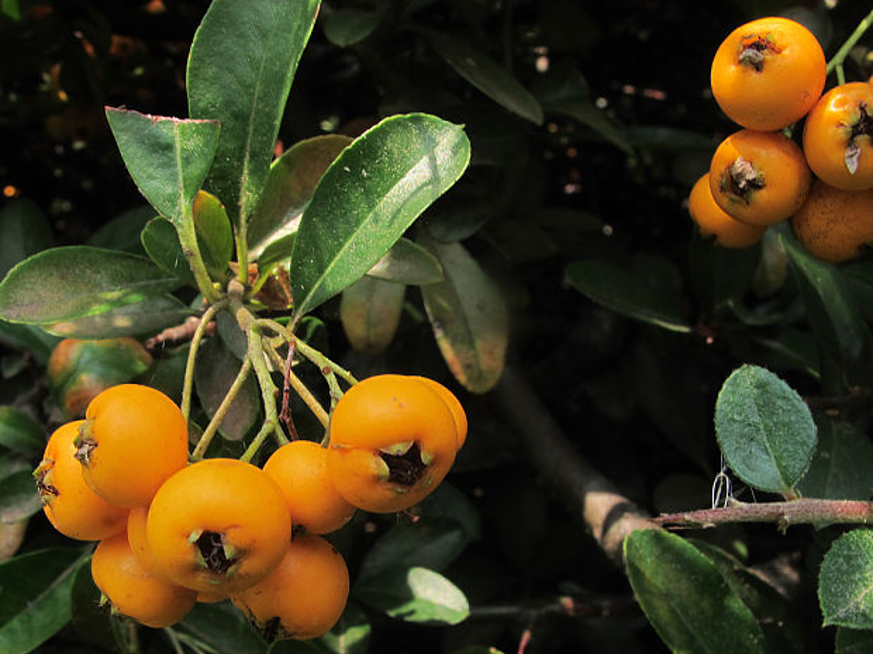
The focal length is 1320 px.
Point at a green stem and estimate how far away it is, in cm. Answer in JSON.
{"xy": [193, 356], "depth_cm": 7.6}
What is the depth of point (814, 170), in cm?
8.1
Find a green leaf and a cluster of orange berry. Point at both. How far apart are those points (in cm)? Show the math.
Green leaf: at (372, 201), depth: about 7.9 cm
Cluster of orange berry: at (241, 501), depth: about 6.6 cm
Offset in the image plane: about 1.7 cm
Depth offset = 7.9 - 6.6 = 1.3 cm
Total distance = sqrt(offset in the image plane^2 + depth offset^2) = sqrt(1.7^2 + 1.3^2) = 2.1 cm
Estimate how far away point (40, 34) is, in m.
0.116
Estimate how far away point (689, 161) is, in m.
0.110
